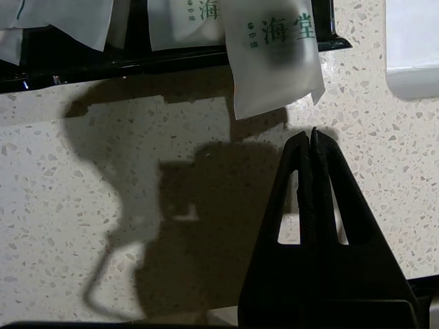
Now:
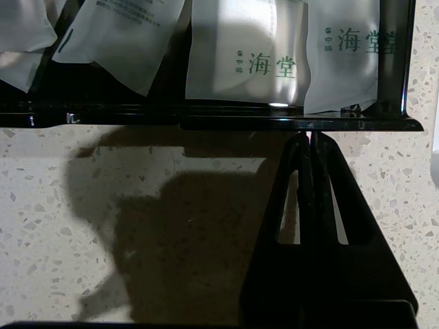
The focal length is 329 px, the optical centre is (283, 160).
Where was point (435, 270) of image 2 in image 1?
[401, 169]
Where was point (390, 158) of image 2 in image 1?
[347, 73]
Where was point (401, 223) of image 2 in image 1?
[365, 131]
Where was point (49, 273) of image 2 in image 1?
[73, 209]
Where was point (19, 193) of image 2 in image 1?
[33, 147]
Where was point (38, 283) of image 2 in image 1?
[66, 219]
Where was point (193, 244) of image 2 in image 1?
[185, 172]
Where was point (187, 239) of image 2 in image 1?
[180, 168]
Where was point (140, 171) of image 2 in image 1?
[128, 114]
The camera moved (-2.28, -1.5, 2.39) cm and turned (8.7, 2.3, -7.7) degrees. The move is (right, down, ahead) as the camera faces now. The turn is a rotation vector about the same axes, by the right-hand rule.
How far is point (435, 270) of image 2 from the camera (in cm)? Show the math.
In image 1: (401, 169)
Lens distortion: small
Corrected for the turn = (401, 169) rotated by (-8.7, -2.3, 7.7) degrees = (383, 234)
Parallax in x = 383 - 435 = -52 px
Pixels from centre = 383 - 283 = 100 px
Depth = (focal length · move right - pixels from centre · move ahead) / parallax = (329 · (-2.28) - 100 · 2.39) / (-52) = (-750.12 - 239) / (-52) = -989.12 / (-52) = 19.0 cm
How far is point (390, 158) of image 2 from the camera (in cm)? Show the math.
In image 1: (347, 73)
Lens distortion: small
Corrected for the turn = (347, 73) rotated by (-8.7, -2.3, 7.7) degrees = (339, 133)
Parallax in x = 339 - 390 = -51 px
Pixels from centre = 339 - 283 = 56 px
Depth = (focal length · move right - pixels from centre · move ahead) / parallax = (329 · (-2.28) - 56 · 2.39) / (-51) = (-750.12 - 133.84) / (-51) = -883.96 / (-51) = 17.3 cm
